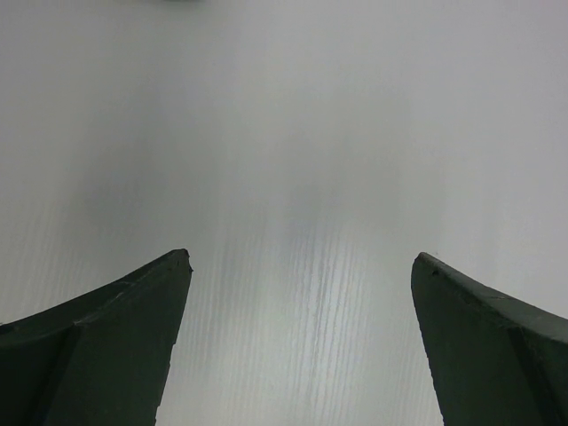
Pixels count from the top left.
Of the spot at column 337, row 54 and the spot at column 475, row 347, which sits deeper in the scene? spot at column 337, row 54
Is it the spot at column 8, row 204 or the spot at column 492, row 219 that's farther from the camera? spot at column 492, row 219
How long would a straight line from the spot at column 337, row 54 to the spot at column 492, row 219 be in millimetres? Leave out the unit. 185
